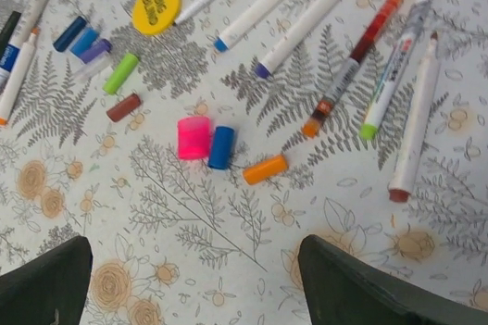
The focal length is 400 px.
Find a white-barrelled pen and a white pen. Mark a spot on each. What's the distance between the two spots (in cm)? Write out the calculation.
White-barrelled pen: at (401, 186), depth: about 24.5 cm
White pen: at (231, 35), depth: about 31.6 cm
Offset across the image: about 15.6 cm
Depth offset = 31.6 - 24.5 = 7.1 cm
Total distance = sqrt(offset across the image^2 + depth offset^2) = sqrt(15.6^2 + 7.1^2) = 17.1 cm
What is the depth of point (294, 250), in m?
0.271
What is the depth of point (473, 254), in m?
0.226
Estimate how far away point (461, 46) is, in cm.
24.9
